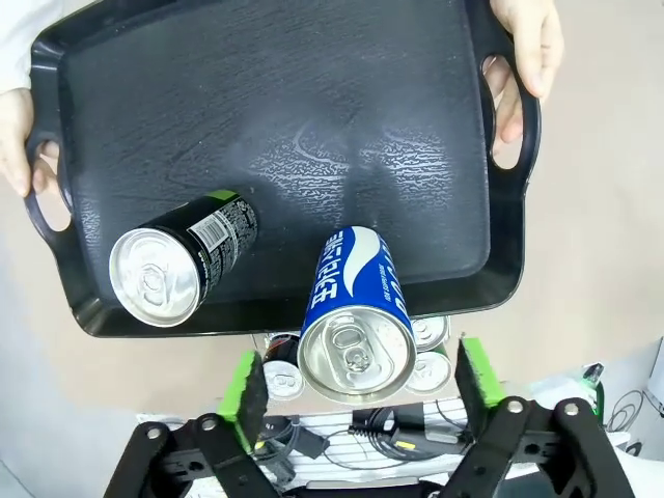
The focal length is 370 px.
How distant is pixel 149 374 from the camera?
54.9 centimetres

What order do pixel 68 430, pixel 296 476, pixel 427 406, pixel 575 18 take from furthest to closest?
pixel 68 430
pixel 296 476
pixel 427 406
pixel 575 18

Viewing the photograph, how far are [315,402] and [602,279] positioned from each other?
0.47m

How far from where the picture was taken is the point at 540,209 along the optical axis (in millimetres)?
429

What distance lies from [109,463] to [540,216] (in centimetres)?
242.5

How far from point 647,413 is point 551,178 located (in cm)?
223.4

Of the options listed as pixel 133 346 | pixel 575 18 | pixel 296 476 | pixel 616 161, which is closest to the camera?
pixel 575 18

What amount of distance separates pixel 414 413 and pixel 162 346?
48.9cm

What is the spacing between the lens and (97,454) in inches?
67.58

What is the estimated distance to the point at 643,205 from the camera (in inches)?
16.32

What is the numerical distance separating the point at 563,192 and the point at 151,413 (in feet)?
2.42

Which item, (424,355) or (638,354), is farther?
(638,354)

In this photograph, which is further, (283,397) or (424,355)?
(283,397)

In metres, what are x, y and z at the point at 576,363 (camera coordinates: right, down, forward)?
(0.376, 0.154, 0.497)

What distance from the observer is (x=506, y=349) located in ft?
1.62

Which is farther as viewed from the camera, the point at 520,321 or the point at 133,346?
the point at 133,346

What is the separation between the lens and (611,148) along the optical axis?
396 millimetres

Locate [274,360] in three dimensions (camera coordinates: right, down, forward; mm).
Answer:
(-67, 98, 377)

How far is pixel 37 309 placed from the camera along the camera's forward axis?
1.736ft

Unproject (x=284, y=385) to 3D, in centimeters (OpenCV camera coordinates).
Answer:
(-5.8, 12.6, 38.1)

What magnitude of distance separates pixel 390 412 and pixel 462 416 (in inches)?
6.16

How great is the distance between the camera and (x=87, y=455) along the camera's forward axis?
1.73 meters

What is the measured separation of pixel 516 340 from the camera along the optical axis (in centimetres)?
48.9
